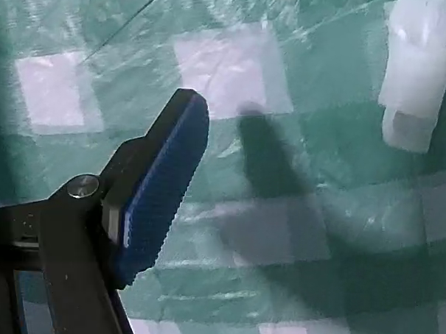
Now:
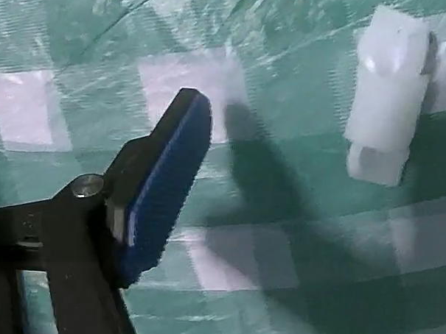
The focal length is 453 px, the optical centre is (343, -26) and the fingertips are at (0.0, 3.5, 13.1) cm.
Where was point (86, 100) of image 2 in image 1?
[120, 79]
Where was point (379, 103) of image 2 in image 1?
[410, 70]
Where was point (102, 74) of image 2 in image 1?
[136, 53]
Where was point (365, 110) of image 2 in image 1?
[398, 77]
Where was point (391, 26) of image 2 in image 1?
out of view
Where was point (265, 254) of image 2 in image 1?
[298, 226]
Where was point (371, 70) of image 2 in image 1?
[402, 40]
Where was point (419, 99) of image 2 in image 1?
out of view
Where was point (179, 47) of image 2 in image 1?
[215, 23]
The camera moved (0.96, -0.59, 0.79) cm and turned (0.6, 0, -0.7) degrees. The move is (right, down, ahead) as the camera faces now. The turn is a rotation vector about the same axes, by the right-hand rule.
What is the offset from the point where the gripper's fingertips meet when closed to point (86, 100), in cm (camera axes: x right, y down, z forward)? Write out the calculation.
In image 1: (120, 79)
Lens distortion: too large to triangulate
Estimated depth ≈ 13.1 cm
Right of the camera ≈ -8.7 cm
Down from the camera ≈ 4.3 cm
From the fingertips = (right, down, depth) - fingertips = (-8.7, 4.3, 13.1) - (0.0, 3.5, 13.1) = (-8.7, 0.8, 0.0) cm
Is that point where the fingertips would close? no
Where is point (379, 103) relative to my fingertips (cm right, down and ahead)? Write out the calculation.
In image 1: (410, 70)
Lens distortion: small
Corrected for the turn = (410, 70) rotated by (-0.6, 0, 0.7) degrees = (409, 76)
Disparity in x = 409 - 379 = 30 px
Pixels from centre = 409 - 343 = 66 px
Depth = (focal length * move right - pixels from centre * move ahead) / disparity = (453 * 0.96 - 66 * 0.79) / 30 = (434.88 - 52.14) / 30 = 382.74 / 30 = 12.8 cm
Right of the camera ≈ 1.1 cm
Down from the camera ≈ 3.8 cm
From the fingertips = (right, down, depth) - fingertips = (1.1, 3.8, 12.8) - (0.0, 3.5, 13.1) = (1.1, 0.3, -0.3) cm
Is that point where the fingertips would close? yes
